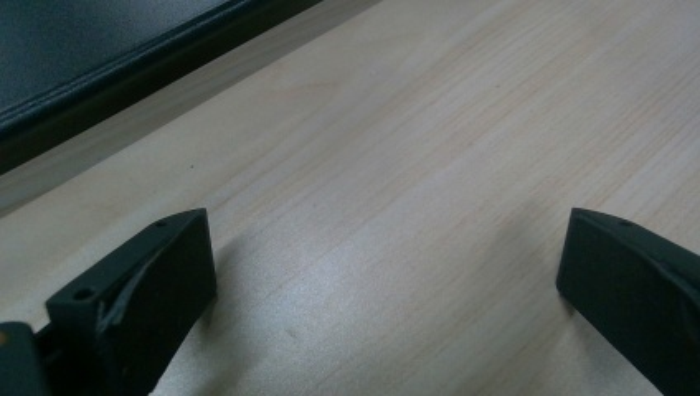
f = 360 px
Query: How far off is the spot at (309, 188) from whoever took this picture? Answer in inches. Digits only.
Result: 4.8
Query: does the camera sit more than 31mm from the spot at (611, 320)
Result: yes
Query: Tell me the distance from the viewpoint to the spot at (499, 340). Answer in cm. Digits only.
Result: 10.2
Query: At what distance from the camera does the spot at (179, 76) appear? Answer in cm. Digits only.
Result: 14.7
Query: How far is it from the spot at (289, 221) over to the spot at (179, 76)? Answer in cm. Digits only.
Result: 8.3
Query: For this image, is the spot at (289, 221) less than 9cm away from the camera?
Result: no
